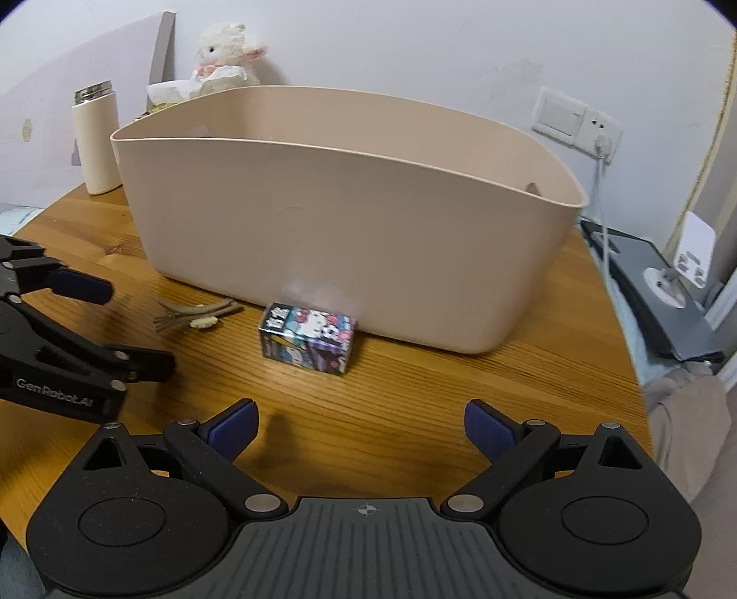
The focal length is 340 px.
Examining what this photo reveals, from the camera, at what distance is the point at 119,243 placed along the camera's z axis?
270 mm

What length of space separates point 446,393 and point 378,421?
0.152ft

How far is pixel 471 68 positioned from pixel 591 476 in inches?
25.31

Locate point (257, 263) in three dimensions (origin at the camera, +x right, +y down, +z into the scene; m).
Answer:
(-0.061, -0.035, 0.189)

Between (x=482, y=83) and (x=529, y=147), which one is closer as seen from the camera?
(x=529, y=147)

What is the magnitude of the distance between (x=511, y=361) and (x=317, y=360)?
13.2 centimetres

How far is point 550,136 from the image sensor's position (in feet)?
1.638

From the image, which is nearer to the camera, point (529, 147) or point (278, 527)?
point (278, 527)

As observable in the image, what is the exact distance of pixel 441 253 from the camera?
15.7 centimetres

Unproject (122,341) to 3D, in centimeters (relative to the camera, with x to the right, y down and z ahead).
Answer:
(-16.5, 1.1, 19.4)

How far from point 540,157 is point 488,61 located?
15.70 inches

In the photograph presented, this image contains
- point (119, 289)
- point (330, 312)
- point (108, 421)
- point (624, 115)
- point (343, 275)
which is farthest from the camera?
point (624, 115)

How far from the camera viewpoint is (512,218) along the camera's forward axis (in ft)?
0.441

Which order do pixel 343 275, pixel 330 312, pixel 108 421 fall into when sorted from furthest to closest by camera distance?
pixel 330 312, pixel 343 275, pixel 108 421

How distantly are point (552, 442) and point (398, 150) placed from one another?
0.997 feet

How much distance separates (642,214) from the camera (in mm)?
521

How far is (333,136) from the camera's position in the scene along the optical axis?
309mm

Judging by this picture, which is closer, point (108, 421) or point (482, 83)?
point (108, 421)

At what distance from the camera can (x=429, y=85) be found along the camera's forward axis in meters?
0.504

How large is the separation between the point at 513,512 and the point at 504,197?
119 millimetres

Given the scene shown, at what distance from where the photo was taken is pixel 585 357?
0.235 m

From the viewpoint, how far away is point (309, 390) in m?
0.190

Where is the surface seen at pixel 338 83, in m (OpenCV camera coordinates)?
(-0.050, -0.460, 0.539)
